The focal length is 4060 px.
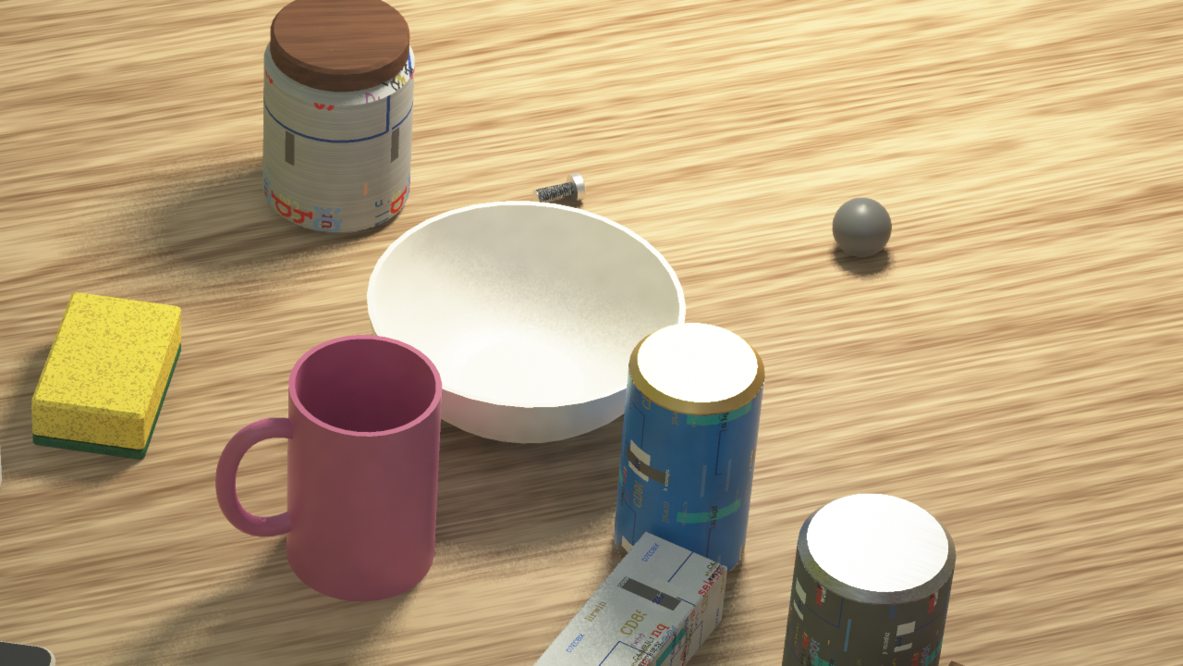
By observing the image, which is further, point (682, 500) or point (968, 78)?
point (968, 78)

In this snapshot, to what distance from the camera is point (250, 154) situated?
2.261 m

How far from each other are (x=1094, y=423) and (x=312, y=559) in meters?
0.429

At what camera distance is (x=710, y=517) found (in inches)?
78.23

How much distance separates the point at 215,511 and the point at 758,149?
42.4 centimetres

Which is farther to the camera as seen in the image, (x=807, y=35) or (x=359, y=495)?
(x=807, y=35)

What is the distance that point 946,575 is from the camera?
1.882m

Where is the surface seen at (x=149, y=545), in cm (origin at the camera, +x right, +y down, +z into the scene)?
(-22.0, 10.5, 201.9)

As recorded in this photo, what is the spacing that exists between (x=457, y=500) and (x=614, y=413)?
0.091 m

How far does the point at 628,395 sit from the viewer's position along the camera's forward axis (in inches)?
77.53

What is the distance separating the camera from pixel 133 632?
1.973 meters

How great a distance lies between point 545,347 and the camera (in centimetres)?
214.5

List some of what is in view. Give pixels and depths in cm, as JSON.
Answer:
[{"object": "mug", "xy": [352, 468], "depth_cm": 194.1}, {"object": "ball", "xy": [861, 227], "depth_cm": 220.2}]

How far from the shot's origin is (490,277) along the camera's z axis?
2.156 m

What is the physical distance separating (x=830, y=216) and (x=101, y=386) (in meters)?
0.435

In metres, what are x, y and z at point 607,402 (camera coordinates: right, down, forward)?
(0.008, 0.035, 2.040)

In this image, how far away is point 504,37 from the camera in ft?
7.736

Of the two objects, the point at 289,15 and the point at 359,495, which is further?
the point at 289,15
